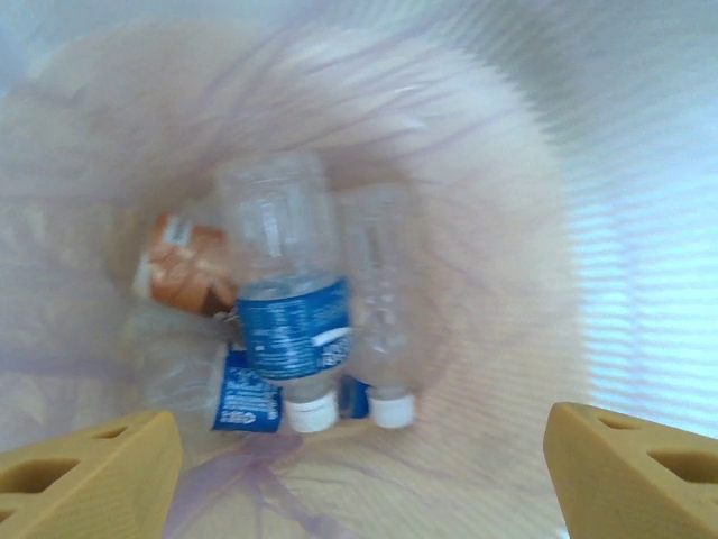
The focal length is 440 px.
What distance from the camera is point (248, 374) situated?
0.910 ft

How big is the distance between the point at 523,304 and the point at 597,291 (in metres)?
0.048

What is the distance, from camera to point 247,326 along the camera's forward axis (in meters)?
0.242

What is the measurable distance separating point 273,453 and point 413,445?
9.6 centimetres

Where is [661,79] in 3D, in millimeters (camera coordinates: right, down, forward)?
(107, -65, 151)

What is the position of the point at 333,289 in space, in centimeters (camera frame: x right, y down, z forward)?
(-1.2, 1.3, 24.5)

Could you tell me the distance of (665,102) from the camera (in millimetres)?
151

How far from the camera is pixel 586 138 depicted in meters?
0.182

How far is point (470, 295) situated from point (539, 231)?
62 millimetres

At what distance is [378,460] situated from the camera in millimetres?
267

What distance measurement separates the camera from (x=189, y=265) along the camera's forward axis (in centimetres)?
26.6

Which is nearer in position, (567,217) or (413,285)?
(567,217)

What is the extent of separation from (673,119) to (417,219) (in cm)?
15.8

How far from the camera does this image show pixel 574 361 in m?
0.200

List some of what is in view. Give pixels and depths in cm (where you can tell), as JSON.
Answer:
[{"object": "blue-label bottle", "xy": [287, 304], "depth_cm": 23.2}, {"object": "clear bottle", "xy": [380, 285]}]

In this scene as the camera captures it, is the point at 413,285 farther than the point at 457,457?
Yes

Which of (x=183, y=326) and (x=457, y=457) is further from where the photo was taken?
(x=183, y=326)

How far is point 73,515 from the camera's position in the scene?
0.062 metres
